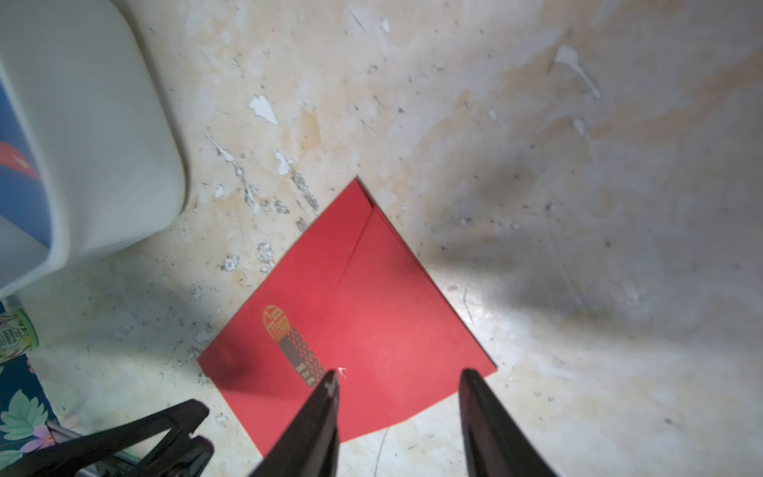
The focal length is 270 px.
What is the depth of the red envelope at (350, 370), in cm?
15.8
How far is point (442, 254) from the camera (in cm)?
12.4
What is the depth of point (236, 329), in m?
0.201
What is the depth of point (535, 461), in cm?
5.0
